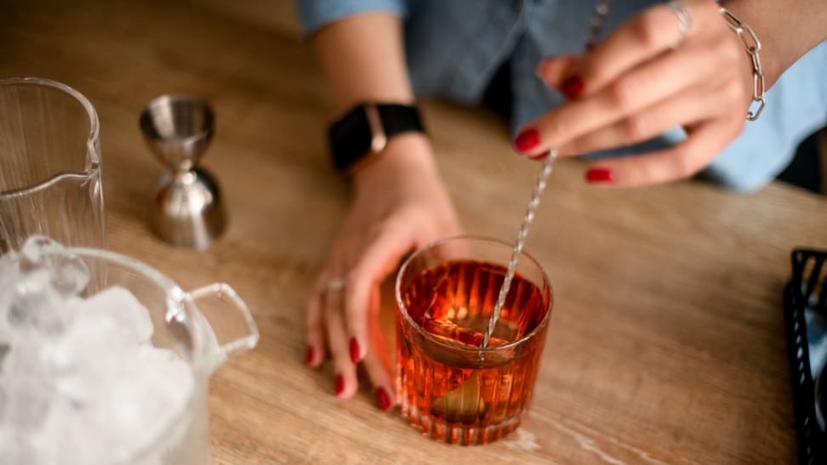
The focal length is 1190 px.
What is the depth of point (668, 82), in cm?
59.9
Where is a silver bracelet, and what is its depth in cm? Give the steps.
Pixel: (754, 55)
Edge pixels: (727, 9), (760, 114)
Size in the image = √((760 - 727)² + (114 - 9)²) = 110 px
Real size ≈ 5.8 cm
Distance = focal length × real size / size in the image = 1190 × 5.8 / 110 = 62.7 cm
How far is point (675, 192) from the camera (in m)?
0.79
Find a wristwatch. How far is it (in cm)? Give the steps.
Pixel: (369, 132)
Edge pixels: (331, 152), (416, 107)
Size in the image = √((416 - 331)² + (152 - 107)²) = 96 px
Real size ≈ 6.3 cm
Distance = focal length × real size / size in the image = 1190 × 6.3 / 96 = 78.1 cm
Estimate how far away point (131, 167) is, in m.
0.78
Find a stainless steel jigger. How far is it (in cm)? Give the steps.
Pixel: (181, 175)
Edge pixels: (173, 95), (193, 246)
Size in the image = √((193 - 173)² + (246 - 95)²) = 152 px
Real size ≈ 9.3 cm
Distance = focal length × real size / size in the image = 1190 × 9.3 / 152 = 72.8 cm
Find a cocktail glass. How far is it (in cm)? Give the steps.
Pixel: (457, 333)
Edge pixels: (462, 444), (474, 238)
Size in the image = √((474 - 462)² + (444 - 238)²) = 206 px
Real size ≈ 10.9 cm
Distance = focal length × real size / size in the image = 1190 × 10.9 / 206 = 63.0 cm
